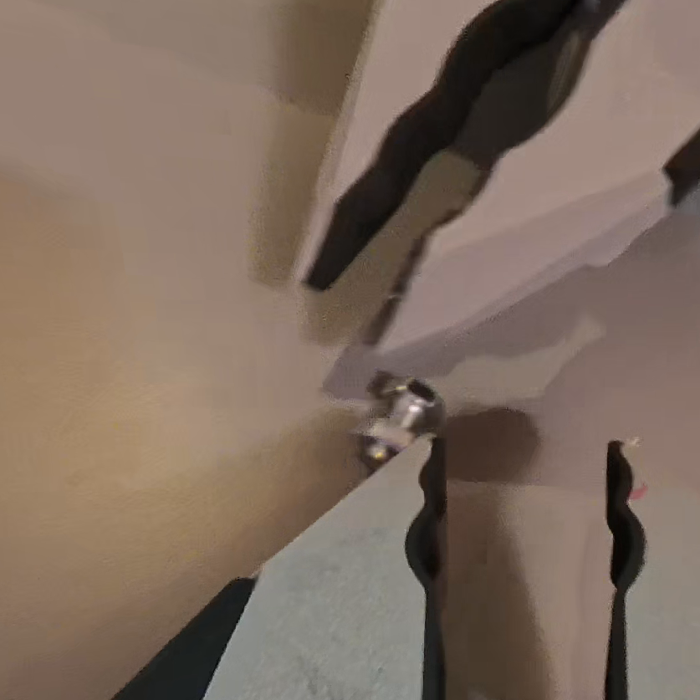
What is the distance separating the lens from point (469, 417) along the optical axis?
174mm

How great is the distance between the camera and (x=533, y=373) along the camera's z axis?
183mm

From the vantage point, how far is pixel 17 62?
0.683 ft

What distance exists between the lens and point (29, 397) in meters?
0.165

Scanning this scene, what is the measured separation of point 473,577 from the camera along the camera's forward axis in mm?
153

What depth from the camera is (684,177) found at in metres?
0.114

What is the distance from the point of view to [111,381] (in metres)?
0.169
